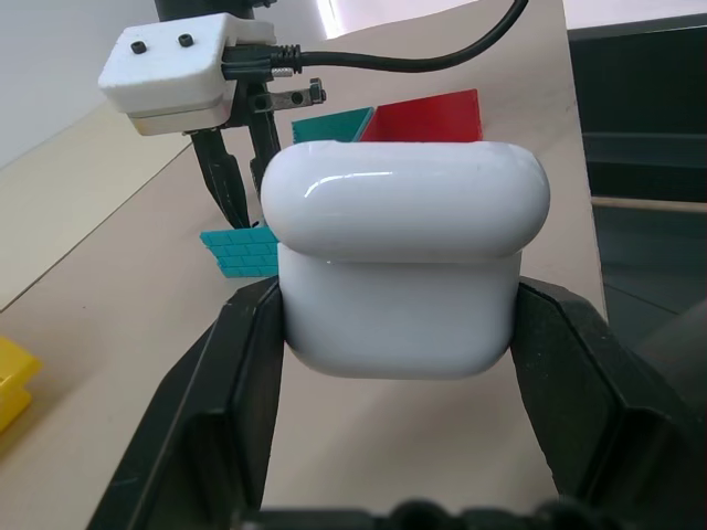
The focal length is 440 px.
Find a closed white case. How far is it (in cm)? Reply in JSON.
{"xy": [402, 272], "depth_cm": 8.4}
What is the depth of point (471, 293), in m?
0.08
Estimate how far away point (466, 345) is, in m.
0.09
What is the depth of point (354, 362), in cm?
9.0
